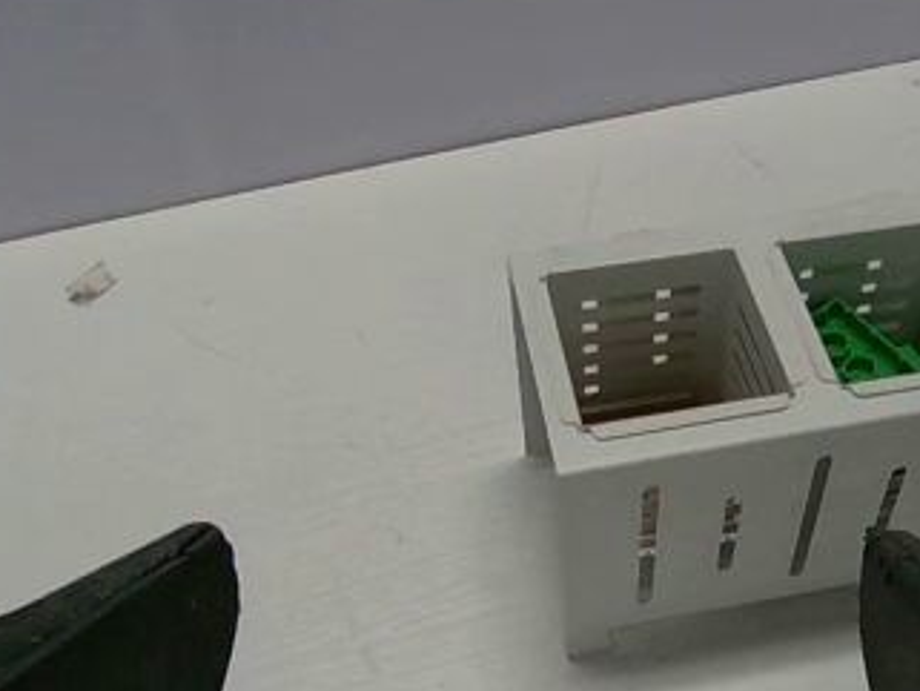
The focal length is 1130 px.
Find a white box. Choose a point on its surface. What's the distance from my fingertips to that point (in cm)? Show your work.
Where the fingertips would meet: at (542, 553), depth: about 14.9 cm
White box: at (723, 474), depth: about 38.7 cm
Ahead = object depth - fingertip depth = 38.7 - 14.9 = 23.8 cm
Right of the fingertips: about 5.4 cm
Down from the fingertips: about 0.0 cm
Straight-line distance = sqrt(ahead^2 + right^2 + down^2) = sqrt(23.8^2 + 5.4^2 + 0.0^2) = 24.4 cm
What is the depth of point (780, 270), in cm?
42.2
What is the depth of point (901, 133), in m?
0.676
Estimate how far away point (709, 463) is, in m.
0.379
